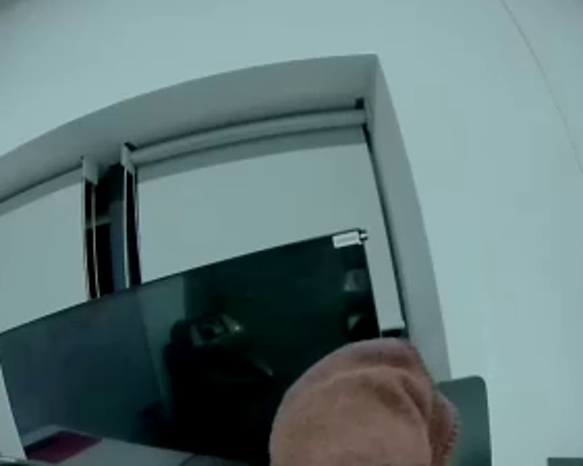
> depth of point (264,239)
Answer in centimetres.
86.1 cm
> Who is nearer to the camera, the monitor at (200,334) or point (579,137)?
the monitor at (200,334)
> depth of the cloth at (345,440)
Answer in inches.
3.4 in
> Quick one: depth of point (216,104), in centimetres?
87.8 cm
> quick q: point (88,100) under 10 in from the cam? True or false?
false
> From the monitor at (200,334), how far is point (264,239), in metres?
0.561 m
